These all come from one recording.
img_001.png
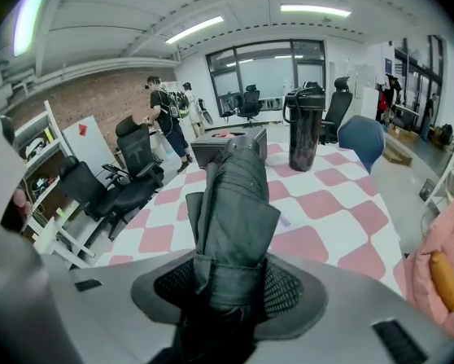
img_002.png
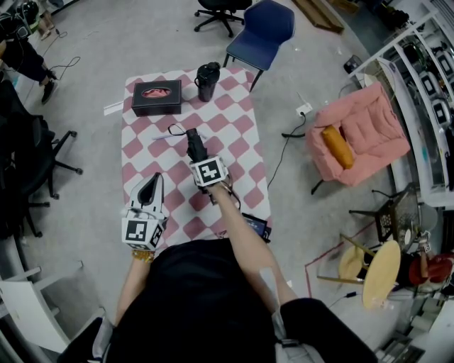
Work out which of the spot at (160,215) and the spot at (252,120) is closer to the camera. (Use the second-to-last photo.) The spot at (160,215)
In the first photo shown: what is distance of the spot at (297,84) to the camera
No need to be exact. Around 115 inches
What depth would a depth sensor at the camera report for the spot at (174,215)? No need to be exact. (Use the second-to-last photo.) Around 12 inches
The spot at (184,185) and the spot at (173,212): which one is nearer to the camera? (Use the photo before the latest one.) The spot at (173,212)
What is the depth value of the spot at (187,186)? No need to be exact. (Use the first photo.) Around 16 inches
